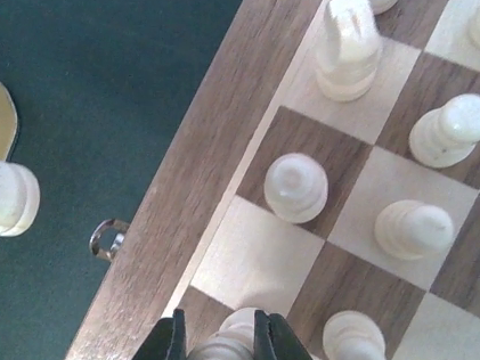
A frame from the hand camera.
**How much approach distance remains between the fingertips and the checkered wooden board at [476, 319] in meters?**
0.019 m

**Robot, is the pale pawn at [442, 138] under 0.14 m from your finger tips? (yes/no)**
yes

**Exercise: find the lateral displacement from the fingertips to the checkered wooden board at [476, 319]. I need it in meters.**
right 0.068 m

